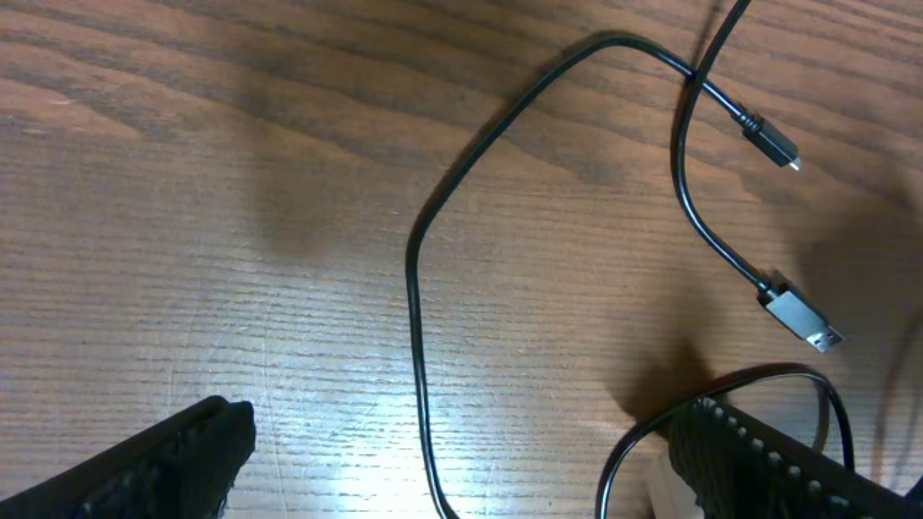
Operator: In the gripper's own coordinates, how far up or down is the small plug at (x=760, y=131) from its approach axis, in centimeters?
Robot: 3.4 up
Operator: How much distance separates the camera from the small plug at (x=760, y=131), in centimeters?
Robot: 20.1
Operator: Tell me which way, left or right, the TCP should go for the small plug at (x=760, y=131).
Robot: right
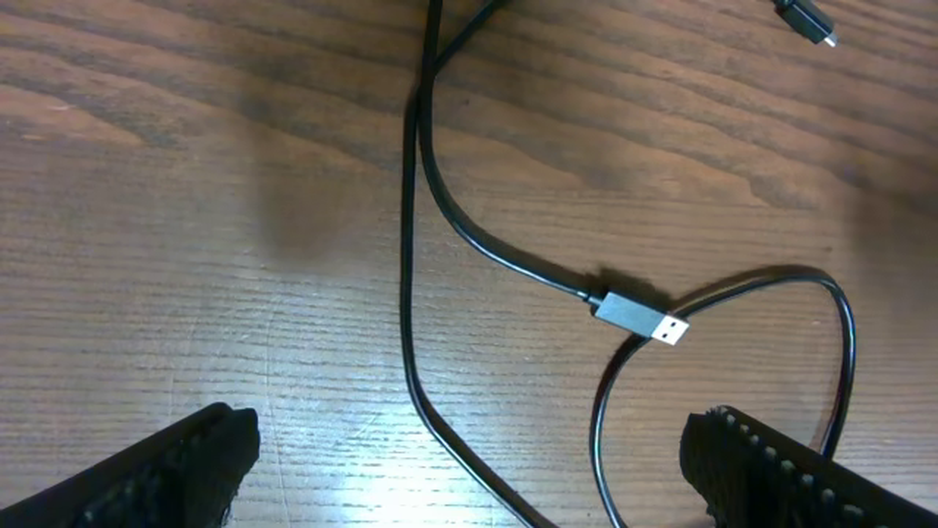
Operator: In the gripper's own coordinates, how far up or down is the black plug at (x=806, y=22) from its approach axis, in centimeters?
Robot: 7.6 up
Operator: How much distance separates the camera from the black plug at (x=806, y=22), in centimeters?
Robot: 19.6
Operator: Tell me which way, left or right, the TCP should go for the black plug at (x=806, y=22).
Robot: right
